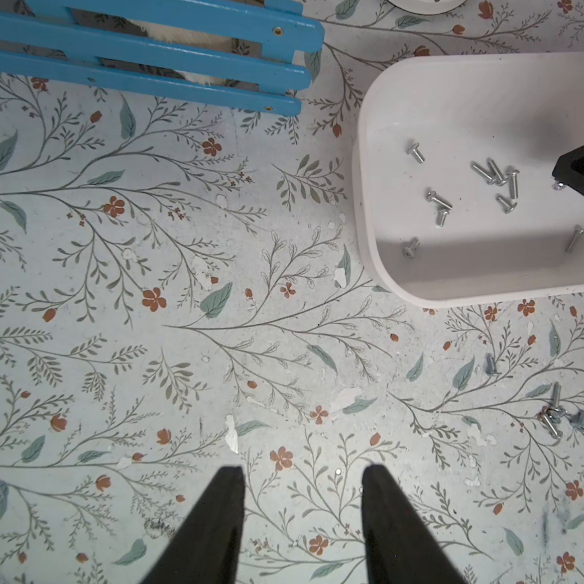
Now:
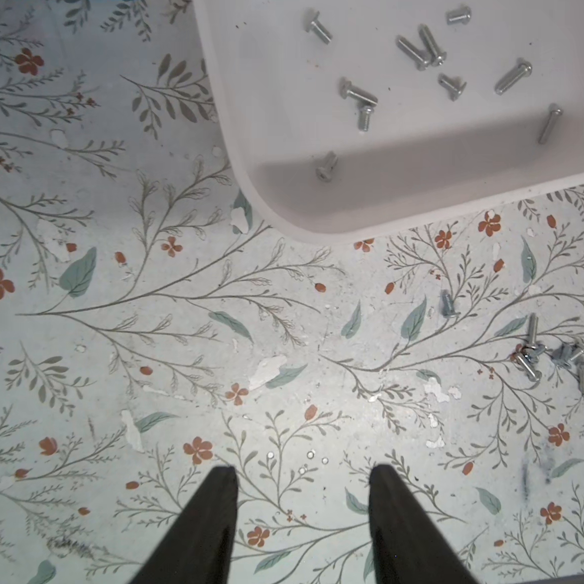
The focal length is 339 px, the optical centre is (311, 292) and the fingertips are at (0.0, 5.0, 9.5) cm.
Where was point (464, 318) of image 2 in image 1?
[502, 378]
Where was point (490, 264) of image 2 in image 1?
[525, 338]
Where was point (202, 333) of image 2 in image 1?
[299, 360]
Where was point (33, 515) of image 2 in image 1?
[139, 496]
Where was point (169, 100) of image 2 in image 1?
[303, 186]
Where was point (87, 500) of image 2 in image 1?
[184, 489]
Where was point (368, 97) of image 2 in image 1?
[445, 203]
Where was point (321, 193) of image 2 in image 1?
[406, 266]
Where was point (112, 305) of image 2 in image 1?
[236, 328]
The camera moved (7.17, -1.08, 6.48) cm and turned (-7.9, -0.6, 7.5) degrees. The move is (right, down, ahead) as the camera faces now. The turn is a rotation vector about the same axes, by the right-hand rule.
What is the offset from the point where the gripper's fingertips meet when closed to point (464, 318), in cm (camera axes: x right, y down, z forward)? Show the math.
In image 1: (502, 378)
Lens distortion: small
With the camera's turn undone = (502, 378) rotated by (7.9, 0.6, -7.5) degrees = (509, 305)
Disparity in x = 509 - 464 = 45 px
Pixels from centre = 509 - 311 = 198 px
Depth = (focal length · move right - pixels from centre · move ahead) / disparity = (339 · 7.17 - 198 · 6.48) / 45 = (2430.63 - 1283.04) / 45 = 1147.59 / 45 = 25.5 cm
Right of the camera ≈ 11.6 cm
Down from the camera ≈ 1.8 cm
Offset = (right, down, depth) - fingertips = (11.6, 1.8, 25.5) - (0.0, 5.0, 9.5) = (11.6, -3.2, 16.0) cm
Is that point where the fingertips would close? no
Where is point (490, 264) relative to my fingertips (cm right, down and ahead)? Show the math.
In image 1: (525, 338)
Lens distortion: small
With the camera's turn undone = (525, 338) rotated by (7.9, 0.6, -7.5) degrees = (530, 263)
Disparity in x = 530 - 490 = 40 px
Pixels from centre = 530 - 311 = 219 px
Depth = (focal length · move right - pixels from centre · move ahead) / disparity = (339 · 7.17 - 219 · 6.48) / 40 = (2430.63 - 1419.12) / 40 = 1011.51 / 40 = 25.3 cm
Right of the camera = (x - centre x) · depth / focal length = (490 - 311) · 25.3 / 339 = 13.4 cm
Down from the camera = (y - centre y) · depth / focal length = (264 - 292) · 25.3 / 339 = -2.1 cm
Offset = (right, down, depth) - fingertips = (13.4, -2.1, 25.3) - (0.0, 5.0, 9.5) = (13.4, -7.1, 15.8) cm
Is that point where the fingertips would close? no
